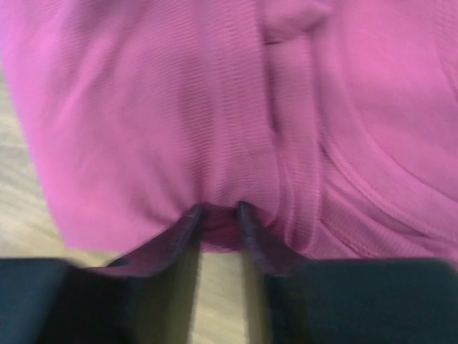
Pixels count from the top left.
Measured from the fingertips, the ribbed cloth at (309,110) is 7 centimetres away.
